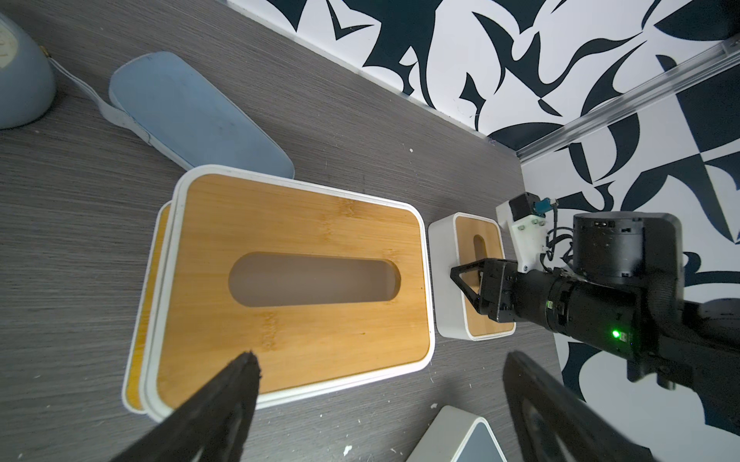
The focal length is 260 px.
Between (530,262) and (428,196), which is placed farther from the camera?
(428,196)

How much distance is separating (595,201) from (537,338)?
339 mm

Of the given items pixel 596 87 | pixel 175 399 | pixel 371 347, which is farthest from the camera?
pixel 596 87

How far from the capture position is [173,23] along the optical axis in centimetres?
30.8

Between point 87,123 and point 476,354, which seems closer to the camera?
point 87,123

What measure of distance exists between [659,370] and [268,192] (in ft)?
1.031

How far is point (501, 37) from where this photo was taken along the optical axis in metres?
0.458

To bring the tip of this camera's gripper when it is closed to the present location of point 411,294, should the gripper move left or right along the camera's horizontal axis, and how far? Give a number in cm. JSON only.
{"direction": "right", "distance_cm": 2.8}

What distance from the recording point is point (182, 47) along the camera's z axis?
12.09 inches

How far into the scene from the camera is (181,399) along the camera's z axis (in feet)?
0.396

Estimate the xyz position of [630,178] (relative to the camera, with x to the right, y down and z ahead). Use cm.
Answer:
(55.7, -9.0, 56.8)

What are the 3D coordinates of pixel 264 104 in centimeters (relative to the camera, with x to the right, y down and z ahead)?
(-15.1, -14.8, 34.7)

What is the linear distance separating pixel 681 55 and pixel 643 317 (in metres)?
0.600

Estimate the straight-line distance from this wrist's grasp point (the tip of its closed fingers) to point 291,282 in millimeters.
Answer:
86

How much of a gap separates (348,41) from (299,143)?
21.9 centimetres

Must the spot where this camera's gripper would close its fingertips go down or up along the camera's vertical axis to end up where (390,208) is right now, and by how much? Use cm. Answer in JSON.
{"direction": "up", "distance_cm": 6.2}

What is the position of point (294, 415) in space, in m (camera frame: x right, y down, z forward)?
(-0.088, 0.193, 0.274)

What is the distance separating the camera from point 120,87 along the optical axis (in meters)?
0.235

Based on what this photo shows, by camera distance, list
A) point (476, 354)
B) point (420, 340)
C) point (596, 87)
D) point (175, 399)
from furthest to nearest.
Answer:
point (596, 87) → point (476, 354) → point (420, 340) → point (175, 399)

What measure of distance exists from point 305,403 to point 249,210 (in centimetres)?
23.0

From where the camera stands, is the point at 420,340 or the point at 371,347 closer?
the point at 371,347

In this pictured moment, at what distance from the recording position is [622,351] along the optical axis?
8.30 inches

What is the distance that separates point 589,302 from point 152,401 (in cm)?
31.3

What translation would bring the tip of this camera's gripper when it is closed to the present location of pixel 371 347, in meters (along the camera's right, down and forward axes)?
(-0.004, 0.030, 0.082)

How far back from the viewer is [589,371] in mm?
576

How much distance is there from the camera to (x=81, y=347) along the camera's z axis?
0.679ft

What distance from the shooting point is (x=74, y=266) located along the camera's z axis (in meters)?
0.216
